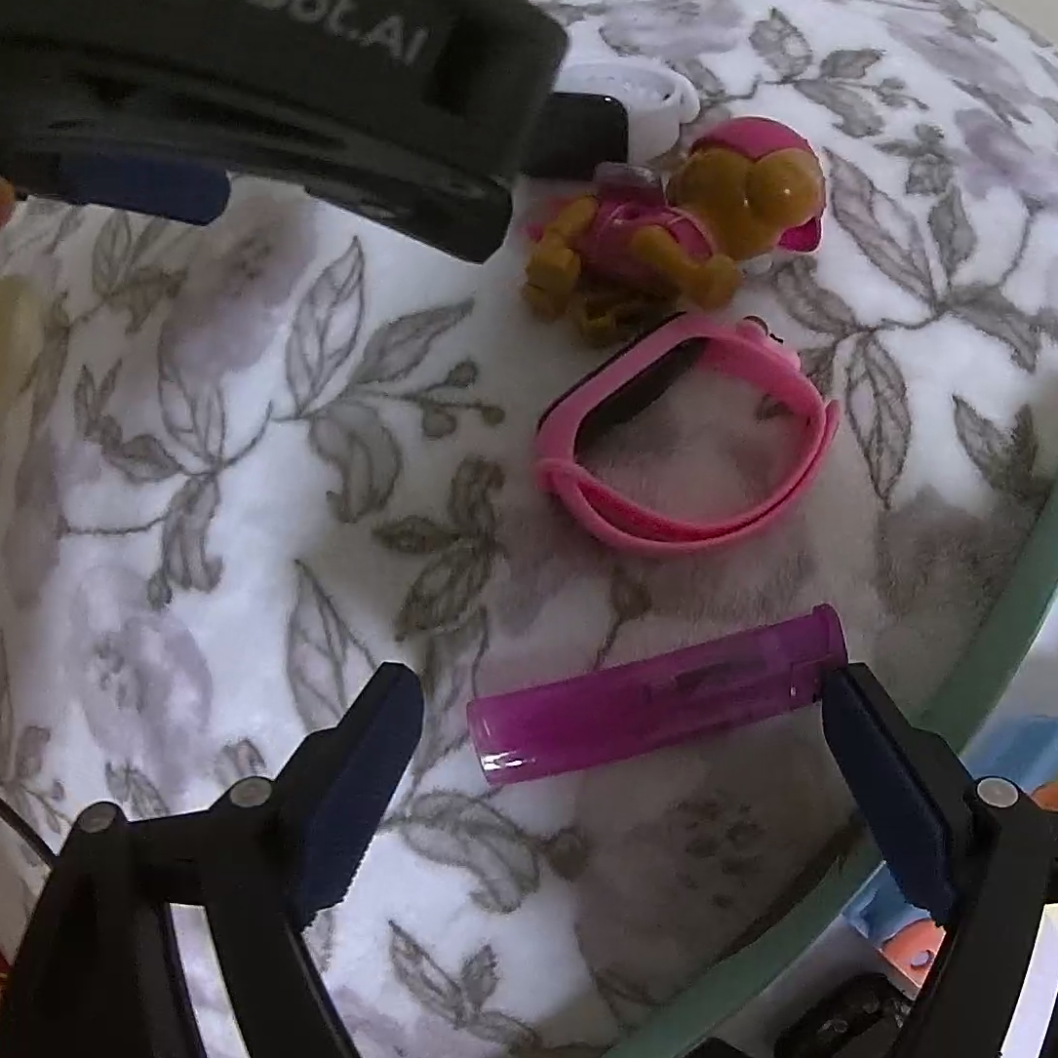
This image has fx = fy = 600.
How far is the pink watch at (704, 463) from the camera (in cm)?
12.3
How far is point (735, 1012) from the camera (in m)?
0.078
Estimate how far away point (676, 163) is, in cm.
15.8
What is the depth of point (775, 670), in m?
0.116
